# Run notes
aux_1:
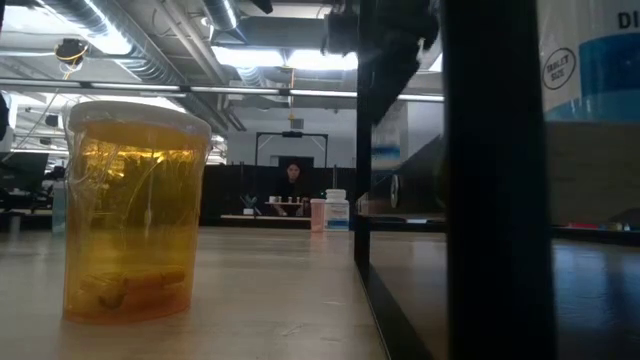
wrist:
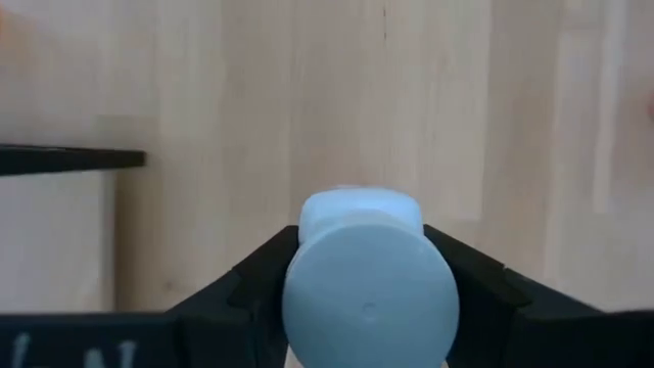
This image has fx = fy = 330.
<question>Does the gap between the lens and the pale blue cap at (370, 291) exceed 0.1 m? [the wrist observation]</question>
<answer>No</answer>
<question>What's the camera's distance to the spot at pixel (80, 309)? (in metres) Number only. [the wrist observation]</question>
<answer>0.205</answer>
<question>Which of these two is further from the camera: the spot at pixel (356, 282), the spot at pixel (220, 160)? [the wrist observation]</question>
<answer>spot at pixel (220, 160)</answer>
